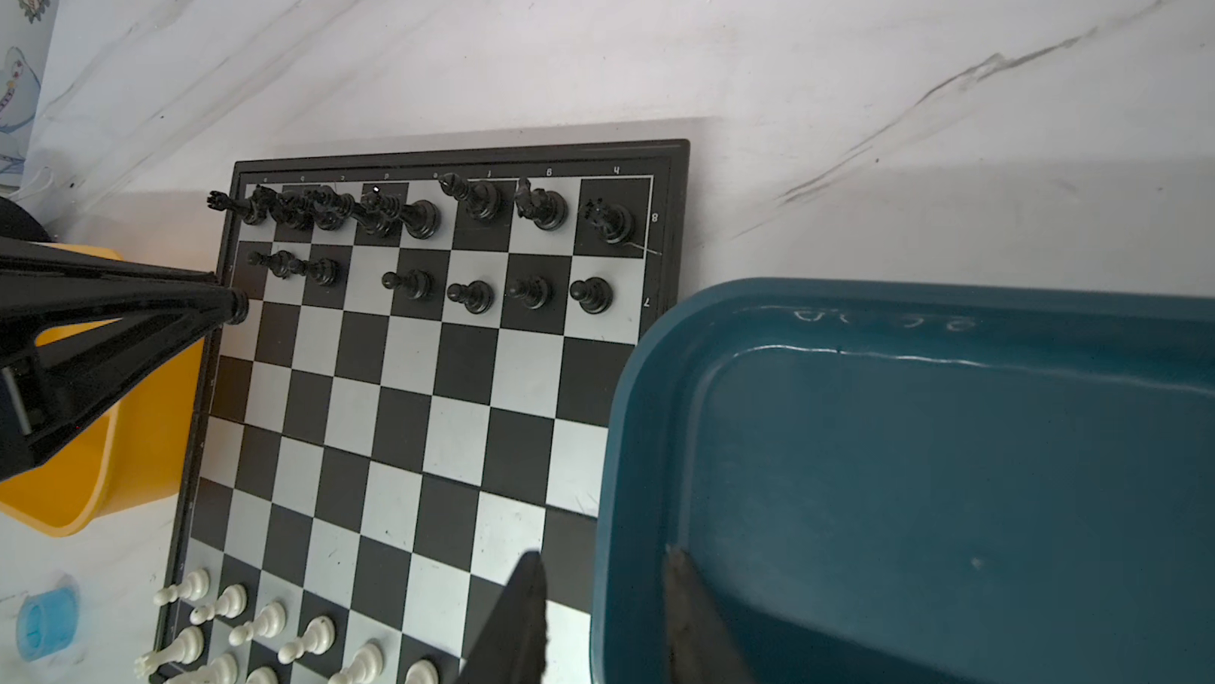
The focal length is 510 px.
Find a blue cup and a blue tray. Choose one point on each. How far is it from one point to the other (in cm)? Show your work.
Blue cup: at (48, 610), depth ≈ 38.3 cm
Blue tray: at (997, 500), depth ≈ 18.0 cm
Difference in the image plane ≈ 58.1 cm
Depth difference = 38.3 - 18.0 = 20.3 cm
Straight-line distance = √(difference in the image plane² + depth difference²) = √(58.1² + 20.3²) = 61.5 cm
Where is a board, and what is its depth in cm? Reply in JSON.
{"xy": [400, 429], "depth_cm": 26.5}
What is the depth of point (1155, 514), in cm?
16.4
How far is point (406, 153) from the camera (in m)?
0.286
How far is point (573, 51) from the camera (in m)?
0.276
